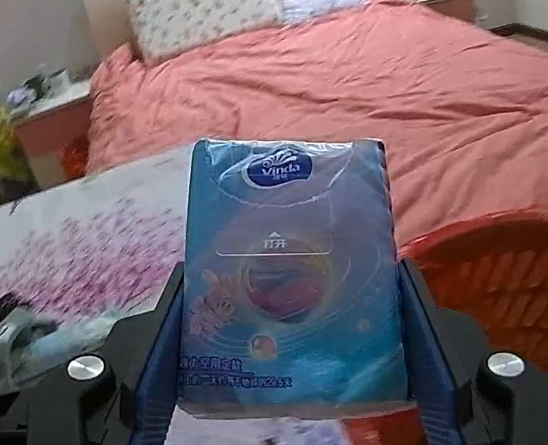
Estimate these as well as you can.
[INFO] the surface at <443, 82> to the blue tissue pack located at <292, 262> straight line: 1.28 m
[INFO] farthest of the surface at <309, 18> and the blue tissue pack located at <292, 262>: The surface at <309, 18>
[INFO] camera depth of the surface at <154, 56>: 1.95 m
